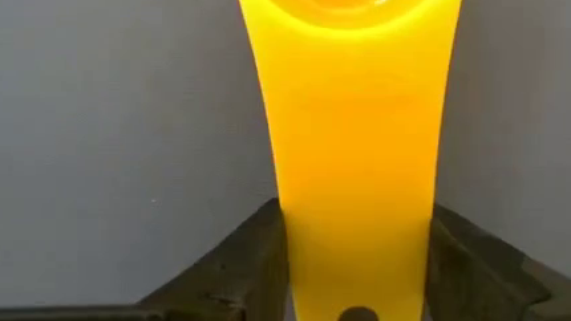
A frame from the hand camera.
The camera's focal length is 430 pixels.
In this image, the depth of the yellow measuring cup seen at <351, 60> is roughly 3.0 in.
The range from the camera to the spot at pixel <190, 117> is 4.3 in.
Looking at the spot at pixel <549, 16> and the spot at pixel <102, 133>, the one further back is the spot at pixel <102, 133>.
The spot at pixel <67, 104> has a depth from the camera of 4.5 in.
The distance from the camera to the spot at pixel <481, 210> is 3.8 in.
